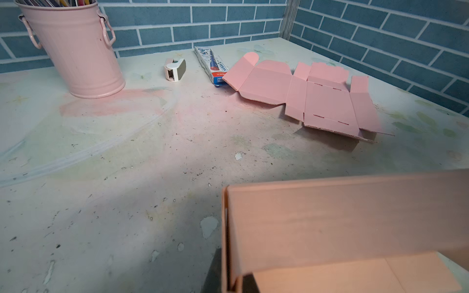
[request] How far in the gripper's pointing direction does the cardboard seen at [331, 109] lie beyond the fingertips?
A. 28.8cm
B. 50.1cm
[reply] A.
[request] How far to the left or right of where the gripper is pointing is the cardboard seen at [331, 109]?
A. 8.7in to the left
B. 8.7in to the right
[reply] B.
